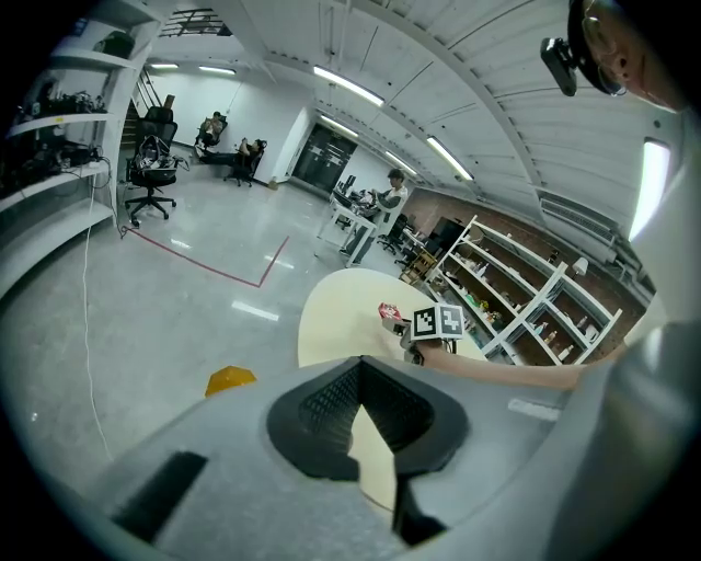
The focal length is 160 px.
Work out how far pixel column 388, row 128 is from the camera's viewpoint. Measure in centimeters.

About 350.0 cm.

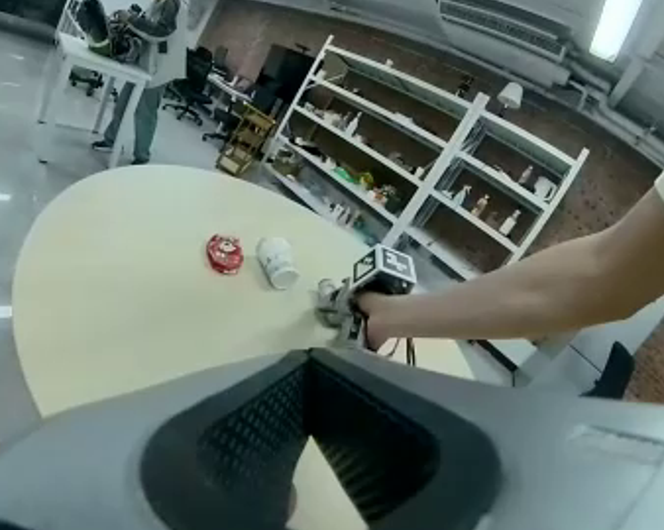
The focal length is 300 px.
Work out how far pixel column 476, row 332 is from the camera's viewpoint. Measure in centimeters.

About 35.0 cm.

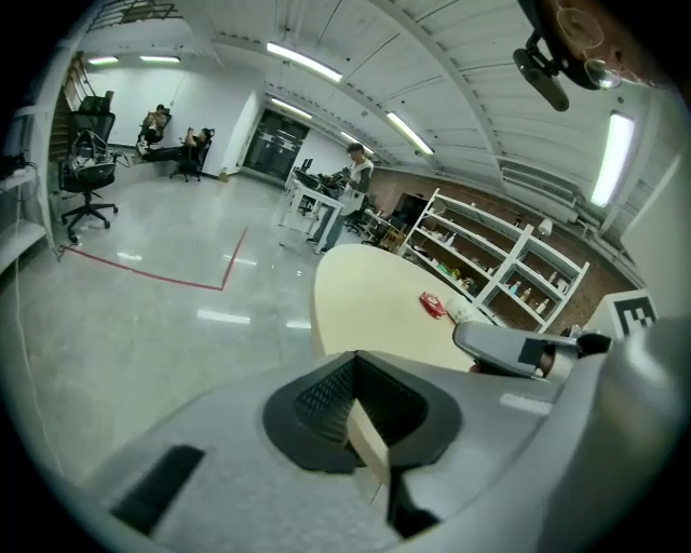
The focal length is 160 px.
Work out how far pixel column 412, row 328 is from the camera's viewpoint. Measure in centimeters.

About 30.4 cm.

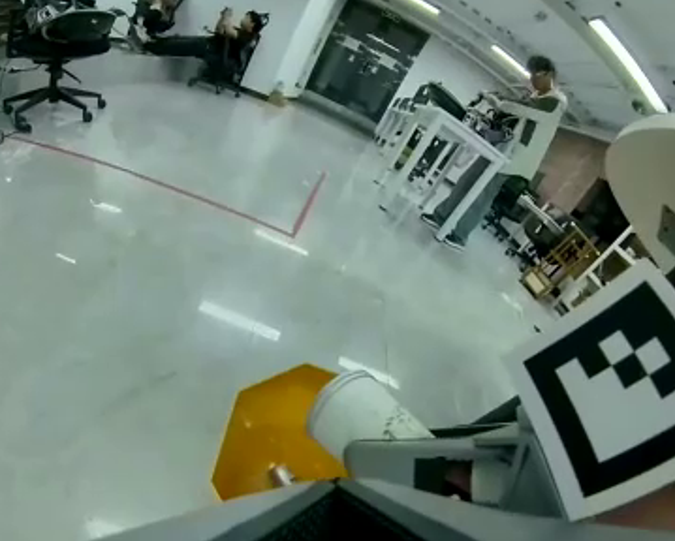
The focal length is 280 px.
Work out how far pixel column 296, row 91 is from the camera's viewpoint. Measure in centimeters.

About 558.3 cm.

